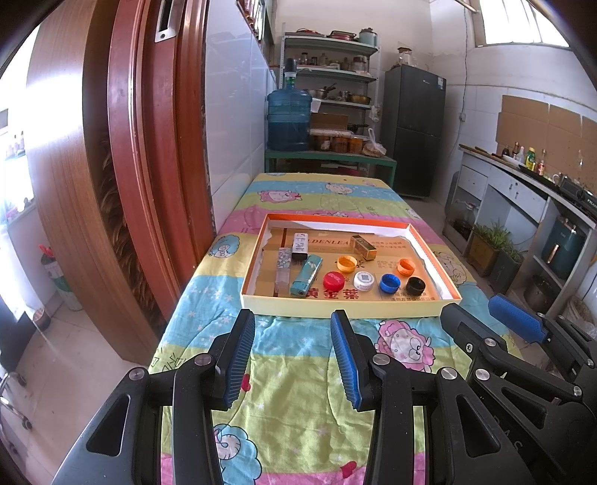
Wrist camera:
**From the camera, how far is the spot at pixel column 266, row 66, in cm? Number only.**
99.6

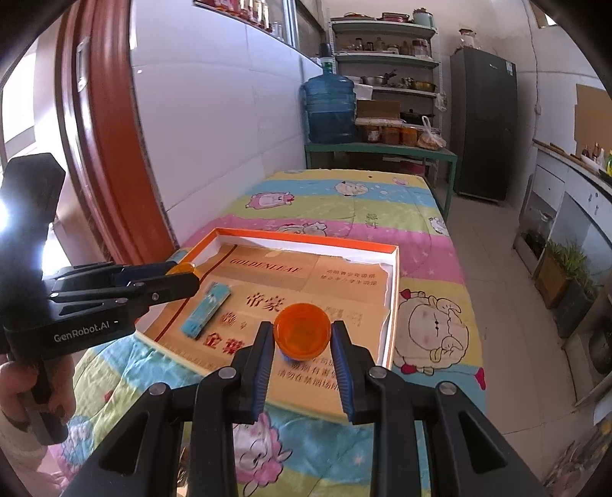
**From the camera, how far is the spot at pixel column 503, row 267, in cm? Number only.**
101.3

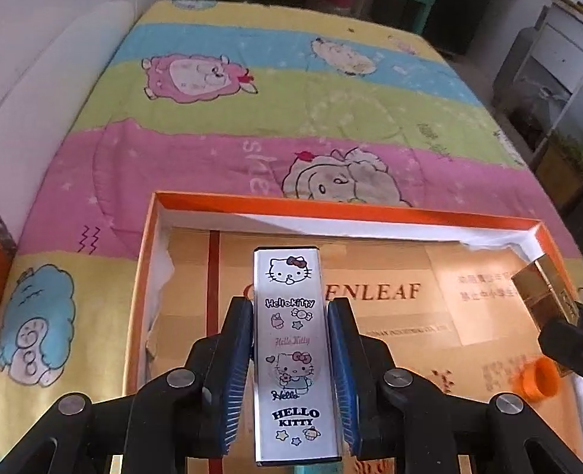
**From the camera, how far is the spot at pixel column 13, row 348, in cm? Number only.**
15.2

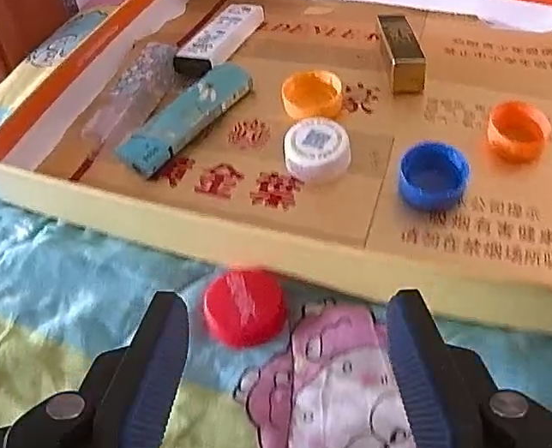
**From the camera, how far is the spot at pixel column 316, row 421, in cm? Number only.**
17.1

